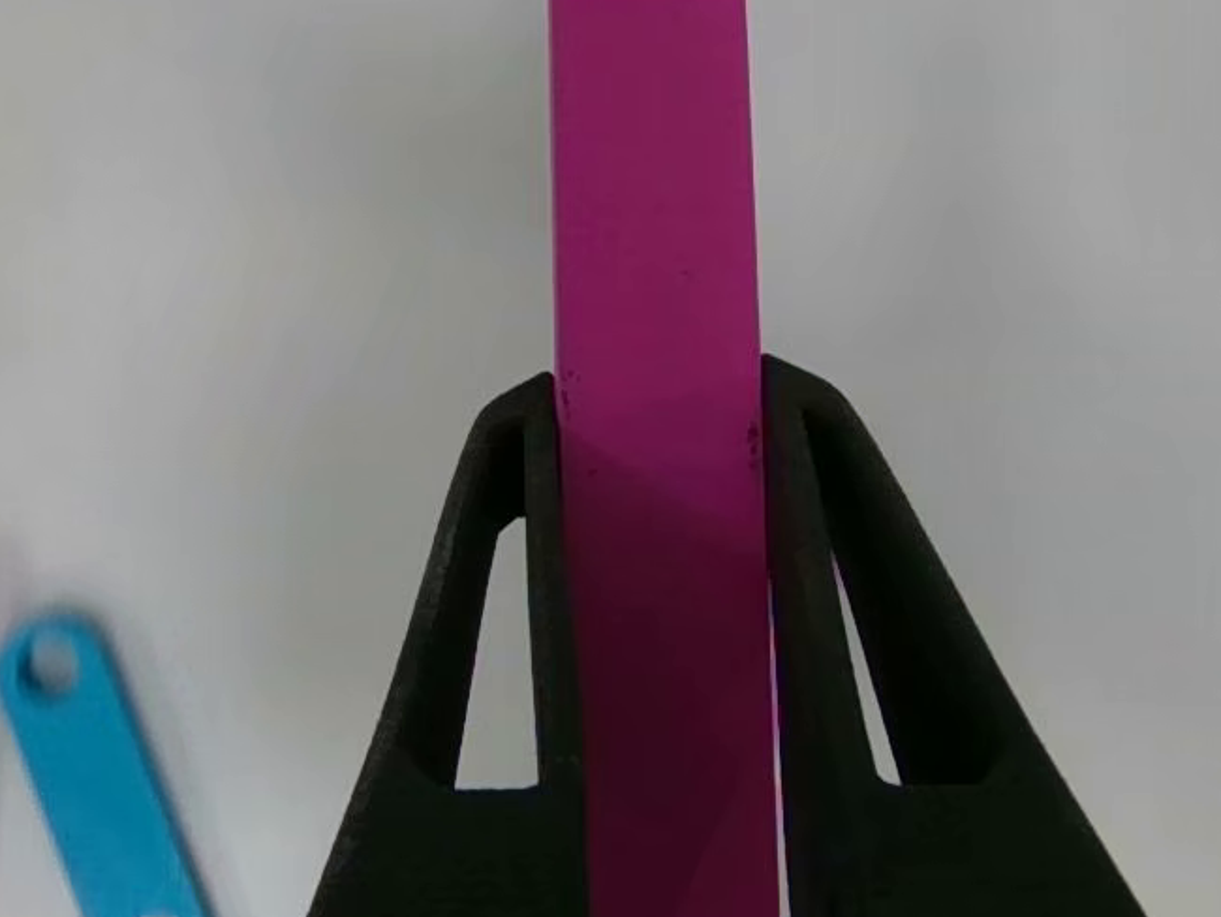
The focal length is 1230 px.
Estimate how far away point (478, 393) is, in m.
0.232
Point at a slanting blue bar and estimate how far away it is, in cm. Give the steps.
Pixel: (55, 671)
Opposite edges: (74, 893), (185, 851)
Size in the image = sqrt((185 - 74)**2 + (893 - 851)**2) = 119 px
Actual size ~ 1.9 cm
Distance = focal length * actual size / size in the image = 1230 * 1.9 / 119 = 19.6 cm
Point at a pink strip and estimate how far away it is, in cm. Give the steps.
Pixel: (656, 305)
Opposite edges: (559, 396), (760, 388)
Size in the image = sqrt((760 - 559)**2 + (396 - 388)**2) = 201 px
Actual size ~ 2.0 cm
Distance = focal length * actual size / size in the image = 1230 * 2.0 / 201 = 12.2 cm
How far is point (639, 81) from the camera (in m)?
0.123
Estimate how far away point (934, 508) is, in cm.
24.4
